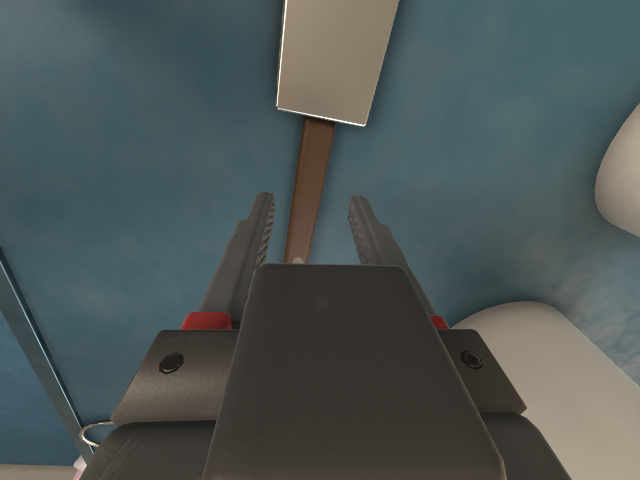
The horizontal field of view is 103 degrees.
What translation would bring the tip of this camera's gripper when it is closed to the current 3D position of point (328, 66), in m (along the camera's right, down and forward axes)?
(0.011, -0.094, 0.004)

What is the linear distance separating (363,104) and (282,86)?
59 mm

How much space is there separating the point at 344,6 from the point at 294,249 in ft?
0.617

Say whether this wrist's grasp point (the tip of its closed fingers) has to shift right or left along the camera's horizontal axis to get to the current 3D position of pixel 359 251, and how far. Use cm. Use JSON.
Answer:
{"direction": "right", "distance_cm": 2.6}

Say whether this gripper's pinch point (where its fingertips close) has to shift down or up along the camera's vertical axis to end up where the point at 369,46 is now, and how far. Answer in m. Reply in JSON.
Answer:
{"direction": "up", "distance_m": 0.104}

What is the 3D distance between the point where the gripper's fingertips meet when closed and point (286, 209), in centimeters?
8.3

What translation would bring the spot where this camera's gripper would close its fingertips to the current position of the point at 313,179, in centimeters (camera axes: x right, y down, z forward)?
(0.0, -3.0, 5.2)

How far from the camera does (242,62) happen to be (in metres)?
0.180

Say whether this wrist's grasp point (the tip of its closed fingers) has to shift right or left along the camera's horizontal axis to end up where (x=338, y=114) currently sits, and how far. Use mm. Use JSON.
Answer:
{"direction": "right", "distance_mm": 19}

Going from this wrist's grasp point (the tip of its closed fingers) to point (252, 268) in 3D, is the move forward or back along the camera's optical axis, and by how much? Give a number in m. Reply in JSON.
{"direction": "back", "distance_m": 0.069}

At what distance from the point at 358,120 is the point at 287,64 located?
0.061 m

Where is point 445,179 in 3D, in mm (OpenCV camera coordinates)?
(117, -56, 237)

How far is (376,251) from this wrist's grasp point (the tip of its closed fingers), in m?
0.068

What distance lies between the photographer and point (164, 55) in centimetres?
17.6

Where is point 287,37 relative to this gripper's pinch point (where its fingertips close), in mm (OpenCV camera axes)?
(-15, -106, -5)

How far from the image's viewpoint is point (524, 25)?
0.177 metres

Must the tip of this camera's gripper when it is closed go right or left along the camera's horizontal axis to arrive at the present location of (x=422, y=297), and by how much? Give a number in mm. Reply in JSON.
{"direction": "right", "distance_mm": 41}

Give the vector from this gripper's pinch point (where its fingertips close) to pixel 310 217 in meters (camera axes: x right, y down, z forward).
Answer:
(-0.004, 0.001, 0.072)

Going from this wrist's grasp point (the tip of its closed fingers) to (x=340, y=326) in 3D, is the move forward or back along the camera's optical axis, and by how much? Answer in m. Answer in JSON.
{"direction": "back", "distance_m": 0.128}

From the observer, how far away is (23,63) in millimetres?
175
